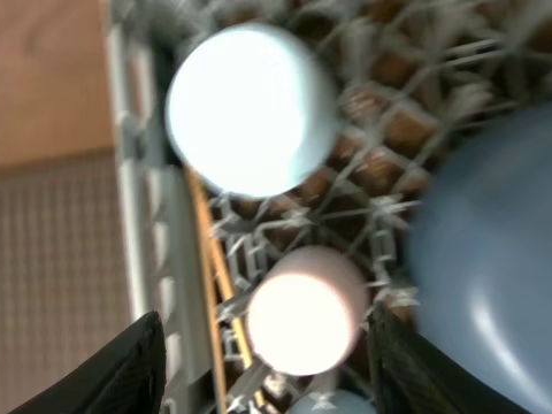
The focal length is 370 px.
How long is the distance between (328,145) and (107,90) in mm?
245

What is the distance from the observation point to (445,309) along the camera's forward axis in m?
0.211

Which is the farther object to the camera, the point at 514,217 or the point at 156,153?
the point at 156,153

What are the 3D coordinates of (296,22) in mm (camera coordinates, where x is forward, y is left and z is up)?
(312, -17, 155)

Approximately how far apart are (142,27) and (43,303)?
284 mm

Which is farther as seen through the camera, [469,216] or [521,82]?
[521,82]

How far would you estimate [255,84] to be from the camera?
22.9 centimetres

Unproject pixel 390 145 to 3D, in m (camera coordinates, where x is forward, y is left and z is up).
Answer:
(0.291, -0.088, 0.047)

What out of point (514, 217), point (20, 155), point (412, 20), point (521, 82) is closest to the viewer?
point (514, 217)

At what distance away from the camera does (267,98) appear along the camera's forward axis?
0.227 metres

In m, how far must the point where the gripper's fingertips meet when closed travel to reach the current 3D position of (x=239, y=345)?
0.219

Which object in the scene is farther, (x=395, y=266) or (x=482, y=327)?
(x=395, y=266)

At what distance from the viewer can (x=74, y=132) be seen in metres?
0.374

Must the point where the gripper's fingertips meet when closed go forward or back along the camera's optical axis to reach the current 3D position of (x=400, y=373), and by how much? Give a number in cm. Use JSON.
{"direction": "back", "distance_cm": 2.4}

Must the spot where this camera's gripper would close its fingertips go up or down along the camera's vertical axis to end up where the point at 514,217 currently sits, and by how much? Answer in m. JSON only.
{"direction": "up", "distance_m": 0.029}

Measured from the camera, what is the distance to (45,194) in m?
0.374

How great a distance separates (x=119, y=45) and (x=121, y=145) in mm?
72

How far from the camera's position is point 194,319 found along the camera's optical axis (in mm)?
287

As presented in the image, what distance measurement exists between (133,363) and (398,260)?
0.795 ft

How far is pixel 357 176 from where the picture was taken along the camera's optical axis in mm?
294

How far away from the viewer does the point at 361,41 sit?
29.6 centimetres

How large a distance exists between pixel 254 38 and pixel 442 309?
19.5 centimetres

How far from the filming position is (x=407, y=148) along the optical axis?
287 mm

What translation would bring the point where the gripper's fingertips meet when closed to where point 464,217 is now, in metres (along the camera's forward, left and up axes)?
(0.104, -0.103, 0.029)

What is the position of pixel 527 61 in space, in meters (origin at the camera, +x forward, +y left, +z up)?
(0.263, -0.173, 0.100)

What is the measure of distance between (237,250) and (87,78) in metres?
0.242

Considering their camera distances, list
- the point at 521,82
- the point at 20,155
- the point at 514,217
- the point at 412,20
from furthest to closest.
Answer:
the point at 20,155 > the point at 412,20 > the point at 521,82 > the point at 514,217
